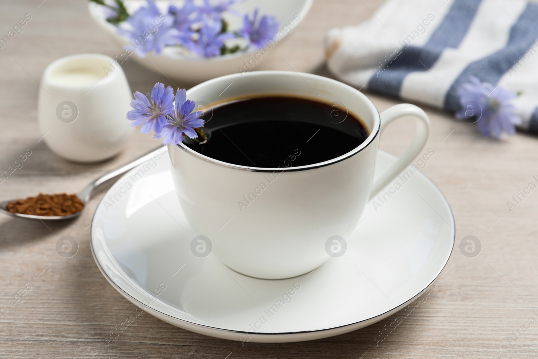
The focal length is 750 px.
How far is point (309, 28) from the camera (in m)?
0.550
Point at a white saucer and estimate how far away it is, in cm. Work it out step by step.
Position in the image: (239, 298)
Edge pixels: (96, 261), (443, 266)
Size in pixels = √((443 − 96)² + (266 − 261)²) = 347 px
Physical size ≈ 14.1 cm
Distance = focal length × physical size / size in pixels = 750 × 14.1 / 347 = 30.5 cm
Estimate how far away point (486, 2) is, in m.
0.524
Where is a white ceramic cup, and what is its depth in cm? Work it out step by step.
Position in the image: (291, 189)
Edge pixels: (196, 232), (418, 107)
Size in pixels = √((418 − 196)² + (232 − 107)²) = 255 px
Physical size ≈ 9.8 cm
Distance = focal length × physical size / size in pixels = 750 × 9.8 / 255 = 28.8 cm
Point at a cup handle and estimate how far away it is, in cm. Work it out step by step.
Position in the image: (412, 146)
Edge pixels: (370, 200), (414, 105)
Size in pixels = √((414 − 370)² + (200 − 105)²) = 105 px
Physical size ≈ 4.4 cm
Distance = focal length × physical size / size in pixels = 750 × 4.4 / 105 = 31.4 cm
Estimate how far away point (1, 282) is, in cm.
31.9
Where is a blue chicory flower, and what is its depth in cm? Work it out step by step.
Position in the image: (488, 107)
Edge pixels: (461, 87), (515, 129)
Size in pixels = √((515 − 461)² + (129 − 87)²) = 68 px
Physical size ≈ 3.9 cm
Distance = focal length × physical size / size in pixels = 750 × 3.9 / 68 = 43.0 cm
